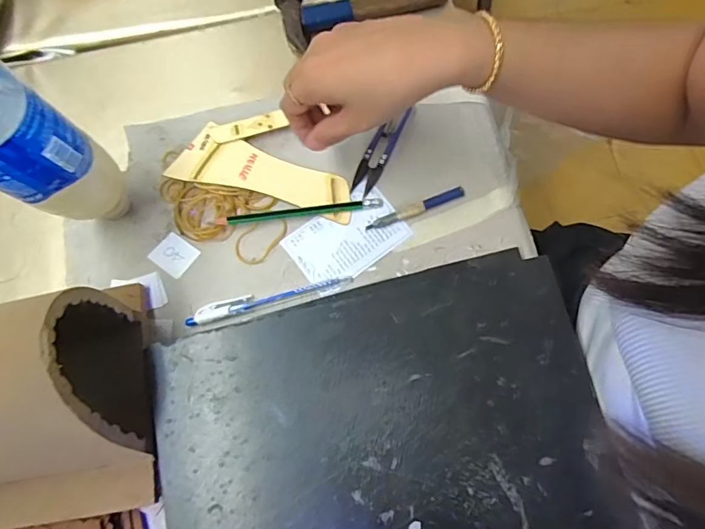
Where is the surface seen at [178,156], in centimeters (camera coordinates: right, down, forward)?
(-15.6, -9.7, 43.6)

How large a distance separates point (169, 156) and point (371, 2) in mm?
234

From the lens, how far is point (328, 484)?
32.9 cm

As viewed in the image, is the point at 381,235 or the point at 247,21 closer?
the point at 381,235

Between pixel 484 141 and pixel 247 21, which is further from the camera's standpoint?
pixel 247 21

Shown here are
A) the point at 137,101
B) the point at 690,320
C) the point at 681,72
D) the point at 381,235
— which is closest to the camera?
the point at 690,320

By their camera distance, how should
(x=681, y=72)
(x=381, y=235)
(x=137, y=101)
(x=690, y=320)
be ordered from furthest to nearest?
(x=137, y=101) → (x=381, y=235) → (x=681, y=72) → (x=690, y=320)

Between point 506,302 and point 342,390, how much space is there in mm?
134

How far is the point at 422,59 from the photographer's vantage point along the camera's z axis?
0.969 feet

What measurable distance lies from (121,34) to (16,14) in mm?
107

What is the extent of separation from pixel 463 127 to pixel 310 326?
0.229m

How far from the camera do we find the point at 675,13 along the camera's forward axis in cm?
134.9

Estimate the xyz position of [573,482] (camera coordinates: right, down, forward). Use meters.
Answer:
(0.147, 0.145, 0.325)

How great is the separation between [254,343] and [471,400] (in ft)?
0.522

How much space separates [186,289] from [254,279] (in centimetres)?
5.7

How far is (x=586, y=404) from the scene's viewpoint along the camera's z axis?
13.25 inches

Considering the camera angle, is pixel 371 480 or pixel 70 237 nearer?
pixel 371 480

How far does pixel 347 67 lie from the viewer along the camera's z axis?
30.3 centimetres

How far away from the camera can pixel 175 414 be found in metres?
0.342

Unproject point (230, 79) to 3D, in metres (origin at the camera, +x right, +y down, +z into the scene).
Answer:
(-0.116, -0.177, 0.467)

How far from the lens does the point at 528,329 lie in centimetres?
35.0

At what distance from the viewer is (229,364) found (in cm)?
34.9

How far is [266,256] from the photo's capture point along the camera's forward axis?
0.416 metres
